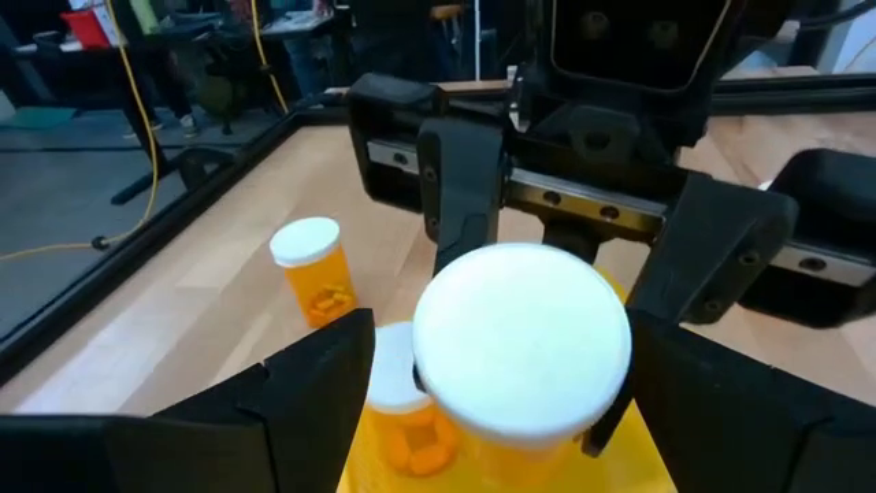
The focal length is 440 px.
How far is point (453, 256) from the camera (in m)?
0.125
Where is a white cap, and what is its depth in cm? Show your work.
Location: (524, 344)
Edge pixels: (414, 345), (630, 345)
Size in pixels = 630 - 414 = 216 px
Physical size ~ 4.1 cm
Distance from the camera = focal length * physical size / size in pixels = 440 * 4.1 / 216 = 8.4 cm
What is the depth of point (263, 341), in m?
0.297
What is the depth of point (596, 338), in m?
0.083
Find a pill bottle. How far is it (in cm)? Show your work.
Location: (305, 244)
Edge pixels: (290, 282), (344, 255)
Size in pixels = sqrt((344 - 290)**2 + (282 - 255)**2) = 60 px
Physical size ~ 3.7 cm
Distance from the camera = focal length * physical size / size in pixels = 440 * 3.7 / 60 = 27.1 cm
